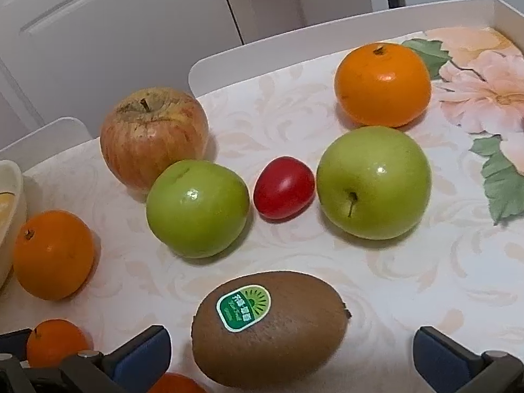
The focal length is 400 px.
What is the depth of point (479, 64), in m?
0.266
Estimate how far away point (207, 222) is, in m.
0.189
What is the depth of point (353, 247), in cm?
19.9
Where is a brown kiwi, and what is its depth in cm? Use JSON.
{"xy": [271, 328], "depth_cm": 14.6}
